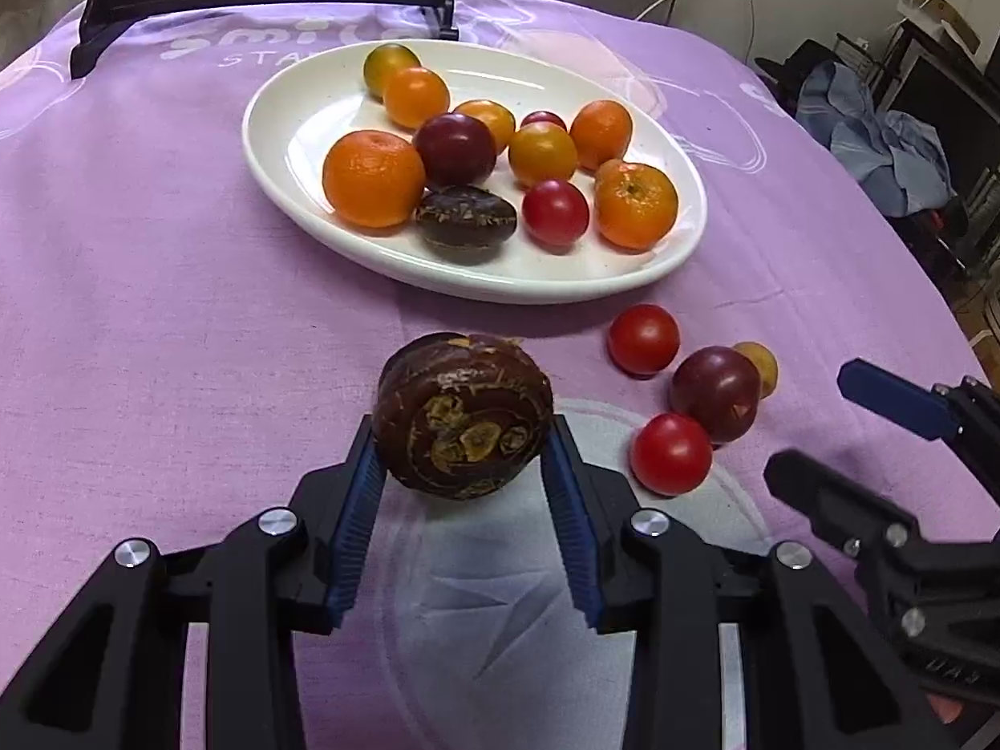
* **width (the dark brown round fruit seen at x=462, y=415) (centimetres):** 4
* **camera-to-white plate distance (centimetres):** 27
